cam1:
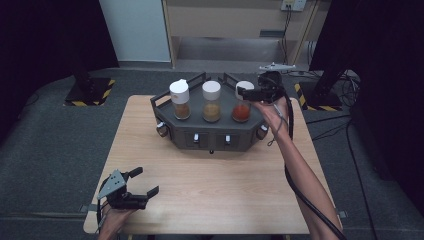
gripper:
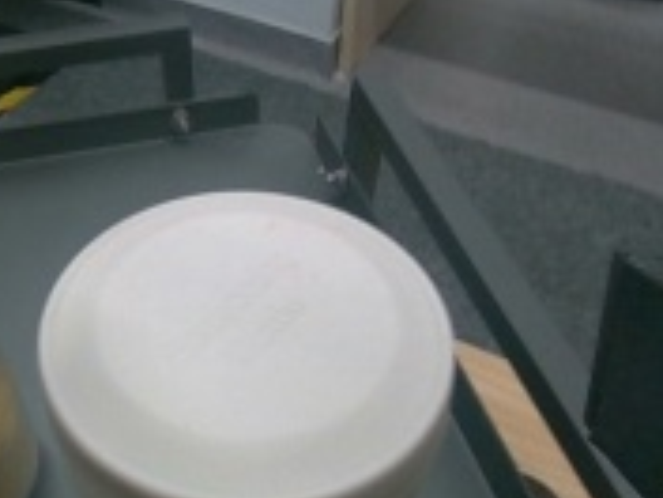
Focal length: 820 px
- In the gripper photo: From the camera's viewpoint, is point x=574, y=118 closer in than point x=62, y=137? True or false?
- false
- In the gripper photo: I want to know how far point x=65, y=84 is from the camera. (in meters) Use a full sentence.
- The distance from the camera to point x=65, y=84 is 1.67m.
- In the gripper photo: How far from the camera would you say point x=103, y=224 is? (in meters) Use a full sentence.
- The distance from the camera to point x=103, y=224 is 0.35m.
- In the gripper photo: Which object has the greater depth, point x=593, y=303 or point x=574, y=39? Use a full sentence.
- Checking point x=593, y=303 against point x=574, y=39, the farther from the camera turns out to be point x=574, y=39.
